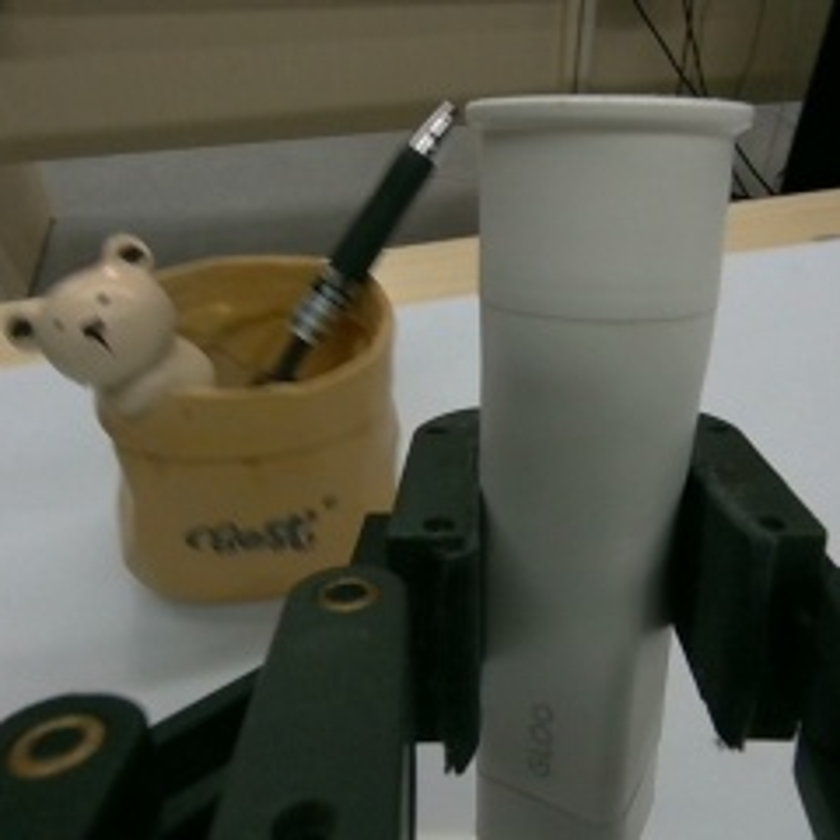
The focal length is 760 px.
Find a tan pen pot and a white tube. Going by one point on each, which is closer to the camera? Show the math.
Tan pen pot: pixel (257, 463), depth ≈ 18.2 cm
White tube: pixel (565, 505), depth ≈ 8.1 cm
Depths: 8.1 < 18.2
Closer to the camera: white tube
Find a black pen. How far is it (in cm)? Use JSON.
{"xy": [344, 271], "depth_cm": 20.6}
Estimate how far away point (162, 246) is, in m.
1.809
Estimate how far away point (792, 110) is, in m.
1.737
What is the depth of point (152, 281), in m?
0.165
